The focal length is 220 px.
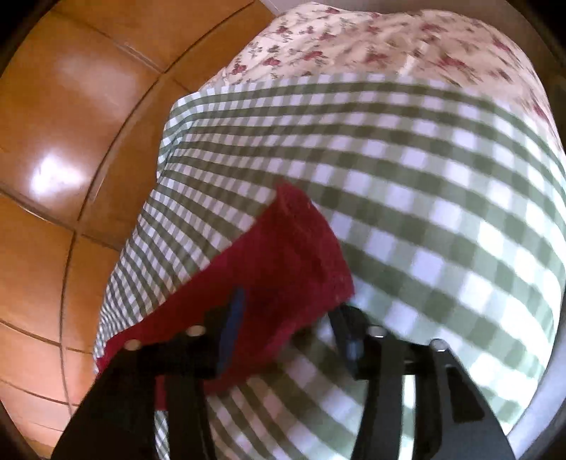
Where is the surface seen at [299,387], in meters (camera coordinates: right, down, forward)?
(0.011, 0.094, 0.113)

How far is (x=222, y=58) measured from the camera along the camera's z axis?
1.343ft

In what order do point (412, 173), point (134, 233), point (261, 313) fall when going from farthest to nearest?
point (134, 233) > point (261, 313) > point (412, 173)

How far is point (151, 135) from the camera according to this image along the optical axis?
399mm

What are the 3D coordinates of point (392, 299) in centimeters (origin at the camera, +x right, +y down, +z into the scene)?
(6.0, 3.4, 10.6)

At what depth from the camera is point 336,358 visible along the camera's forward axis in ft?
0.359

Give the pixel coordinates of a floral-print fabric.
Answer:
(371, 39)

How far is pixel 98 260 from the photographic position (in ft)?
1.324

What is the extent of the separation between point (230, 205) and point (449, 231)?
0.198 metres

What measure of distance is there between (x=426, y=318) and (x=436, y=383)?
50 mm

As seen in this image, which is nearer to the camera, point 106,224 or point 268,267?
point 268,267

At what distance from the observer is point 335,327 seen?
0.098m

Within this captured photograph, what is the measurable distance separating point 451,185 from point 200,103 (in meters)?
0.392

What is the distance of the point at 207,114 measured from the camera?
1.065ft

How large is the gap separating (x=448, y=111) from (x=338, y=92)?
0.115 meters

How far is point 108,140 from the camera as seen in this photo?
0.329 meters

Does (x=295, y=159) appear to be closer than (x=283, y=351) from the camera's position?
No

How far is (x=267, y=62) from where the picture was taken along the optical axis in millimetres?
303
